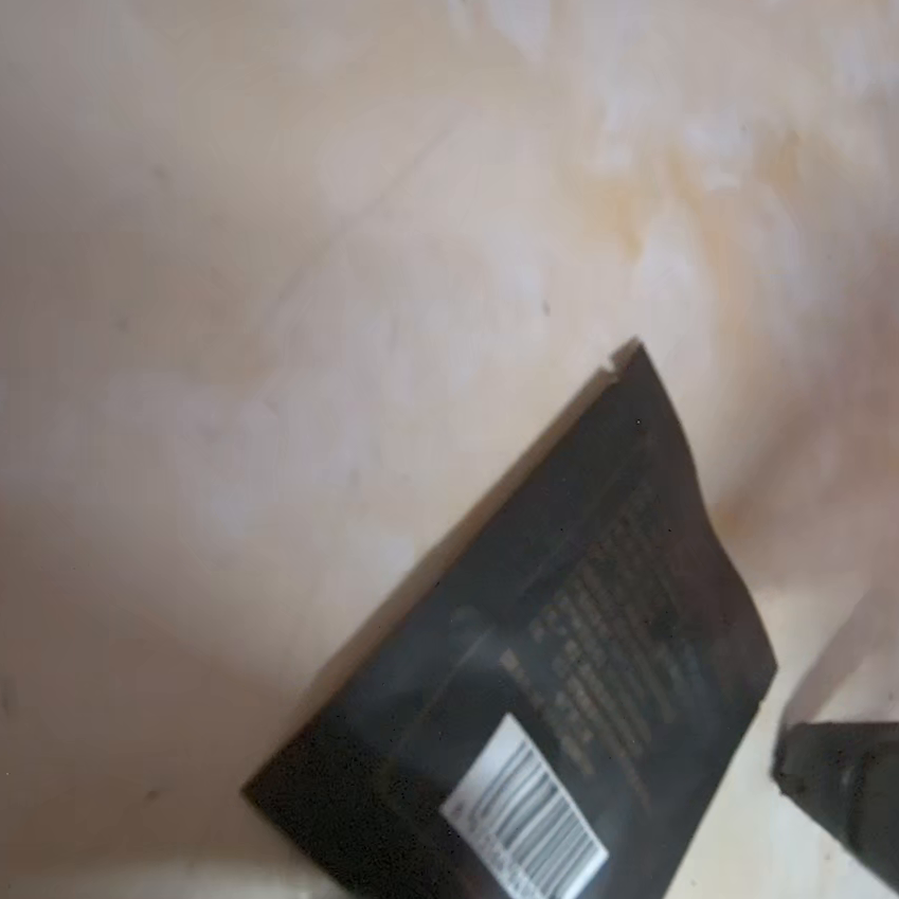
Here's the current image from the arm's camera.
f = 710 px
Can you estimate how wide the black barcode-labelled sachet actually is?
1.7 cm

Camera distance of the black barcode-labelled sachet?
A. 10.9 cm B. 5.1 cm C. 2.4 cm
A.

